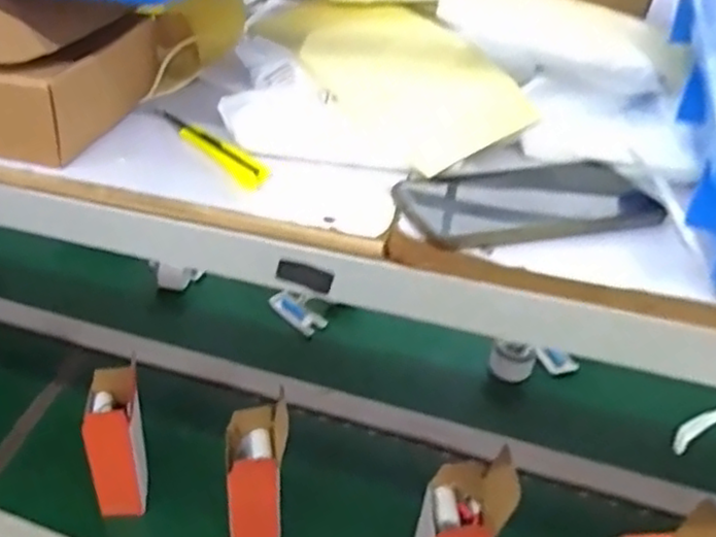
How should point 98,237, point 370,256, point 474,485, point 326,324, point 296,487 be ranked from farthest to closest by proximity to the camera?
point 326,324 > point 296,487 > point 474,485 > point 98,237 > point 370,256

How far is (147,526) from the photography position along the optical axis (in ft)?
3.24

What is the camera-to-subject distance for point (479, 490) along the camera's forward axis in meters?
0.77

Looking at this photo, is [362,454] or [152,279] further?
[152,279]

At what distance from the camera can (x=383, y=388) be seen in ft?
4.09

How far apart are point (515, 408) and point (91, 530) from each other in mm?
691

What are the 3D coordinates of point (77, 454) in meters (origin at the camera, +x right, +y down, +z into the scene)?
(-0.425, 0.285, 1.010)

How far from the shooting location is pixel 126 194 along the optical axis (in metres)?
0.49

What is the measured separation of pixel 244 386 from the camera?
107.0 cm

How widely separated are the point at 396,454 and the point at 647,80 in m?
0.62

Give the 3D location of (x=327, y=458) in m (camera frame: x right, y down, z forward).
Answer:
(-0.050, 0.266, 1.008)

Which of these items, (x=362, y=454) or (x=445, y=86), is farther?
(x=362, y=454)

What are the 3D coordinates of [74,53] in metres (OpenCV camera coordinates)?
(-0.222, -0.170, 0.510)

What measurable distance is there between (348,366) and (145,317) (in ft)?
1.32

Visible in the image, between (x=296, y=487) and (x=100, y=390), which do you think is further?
(x=296, y=487)

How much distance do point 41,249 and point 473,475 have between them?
95.2 cm

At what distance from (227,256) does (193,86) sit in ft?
0.76

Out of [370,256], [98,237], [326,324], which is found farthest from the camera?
[326,324]

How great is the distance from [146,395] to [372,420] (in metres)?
0.35

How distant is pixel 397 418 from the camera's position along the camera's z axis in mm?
1100

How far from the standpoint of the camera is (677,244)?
0.49 m

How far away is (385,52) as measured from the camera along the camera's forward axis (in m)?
0.58

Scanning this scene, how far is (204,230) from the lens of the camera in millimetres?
488
